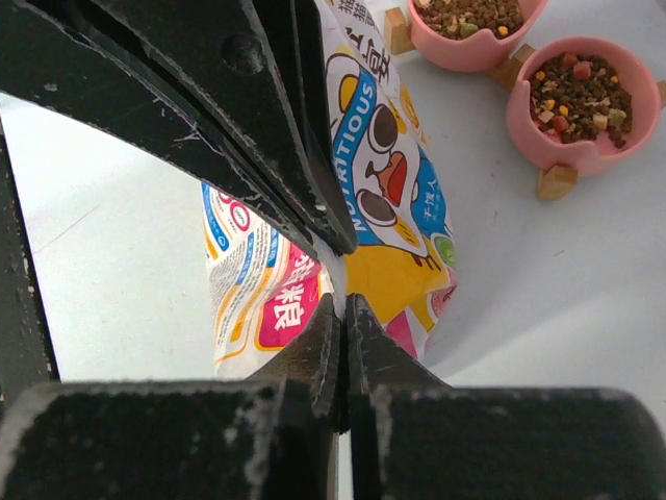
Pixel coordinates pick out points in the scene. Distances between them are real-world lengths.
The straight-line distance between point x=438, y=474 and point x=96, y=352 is 0.448 metres.
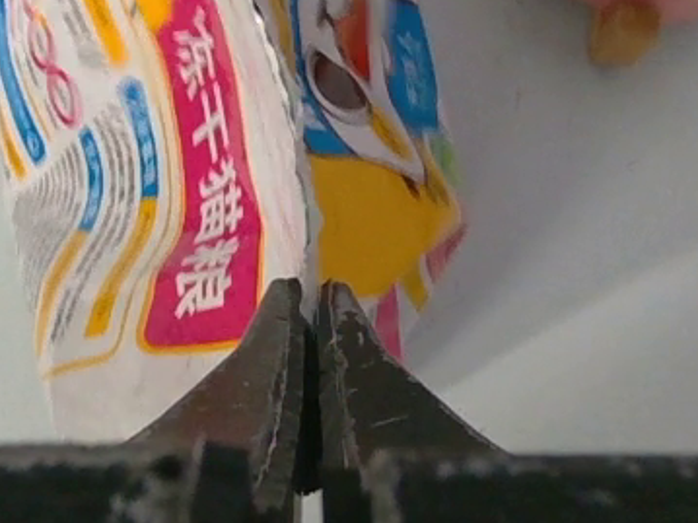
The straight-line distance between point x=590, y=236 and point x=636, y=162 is 0.049 metres.
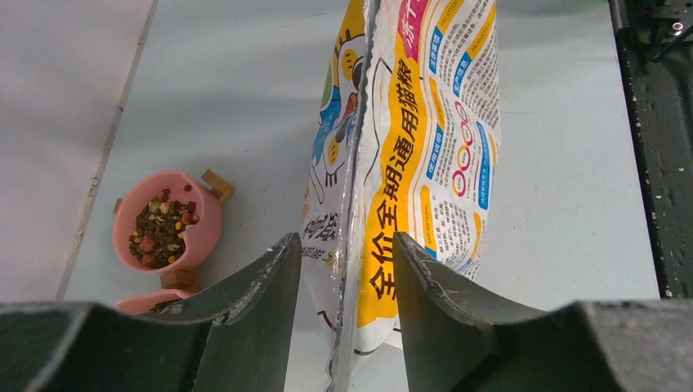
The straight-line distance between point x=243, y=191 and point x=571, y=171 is 0.396 metres.
